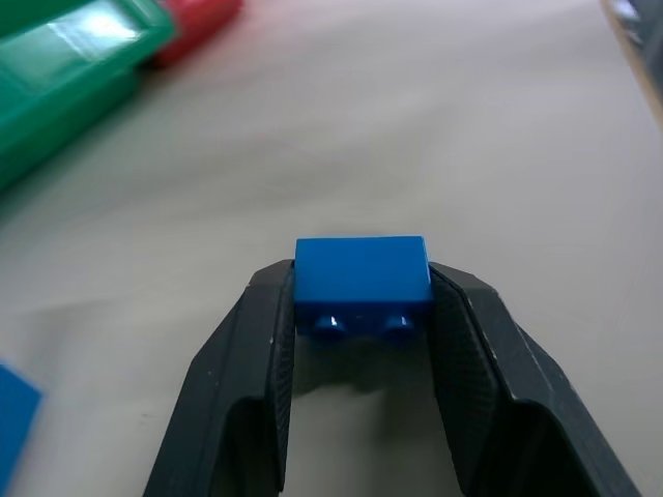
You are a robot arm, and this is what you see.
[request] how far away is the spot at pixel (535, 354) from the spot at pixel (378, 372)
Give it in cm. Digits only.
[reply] 3.7
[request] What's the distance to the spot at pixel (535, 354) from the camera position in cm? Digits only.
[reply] 6.5
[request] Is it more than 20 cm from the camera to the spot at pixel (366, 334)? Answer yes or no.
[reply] No
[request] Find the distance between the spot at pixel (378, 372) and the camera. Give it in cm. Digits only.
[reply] 9.3
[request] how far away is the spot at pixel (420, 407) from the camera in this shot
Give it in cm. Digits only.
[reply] 8.8
